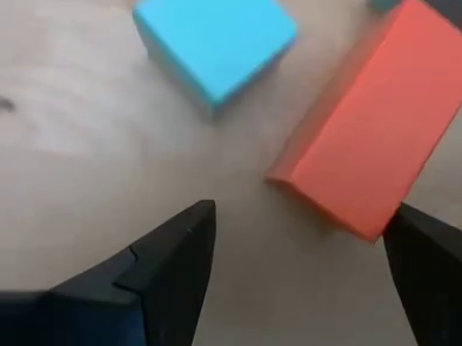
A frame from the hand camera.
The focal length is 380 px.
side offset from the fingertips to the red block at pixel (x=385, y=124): right 0.020 m
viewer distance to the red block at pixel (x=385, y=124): 0.095 m
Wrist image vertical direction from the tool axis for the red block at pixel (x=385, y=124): up
